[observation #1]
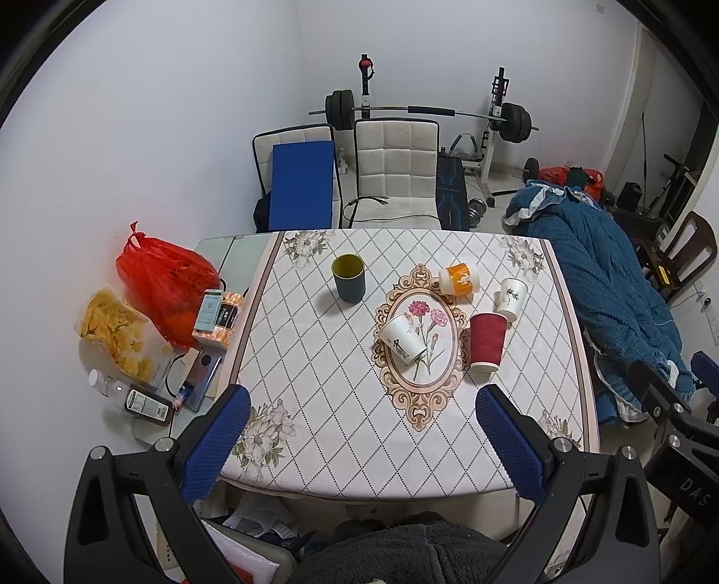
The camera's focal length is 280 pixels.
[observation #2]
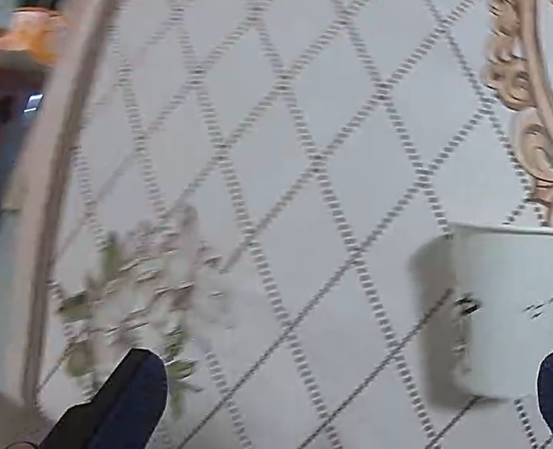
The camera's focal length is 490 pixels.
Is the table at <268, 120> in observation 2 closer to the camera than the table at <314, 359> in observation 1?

yes

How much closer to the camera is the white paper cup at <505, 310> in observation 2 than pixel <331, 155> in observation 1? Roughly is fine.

0.93 m

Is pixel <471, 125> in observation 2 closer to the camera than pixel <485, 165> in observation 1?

yes

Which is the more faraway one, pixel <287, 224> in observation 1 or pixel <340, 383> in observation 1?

pixel <287, 224> in observation 1

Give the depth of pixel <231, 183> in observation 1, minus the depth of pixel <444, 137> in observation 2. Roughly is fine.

0.74 m

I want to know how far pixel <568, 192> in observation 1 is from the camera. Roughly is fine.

about 1.35 m

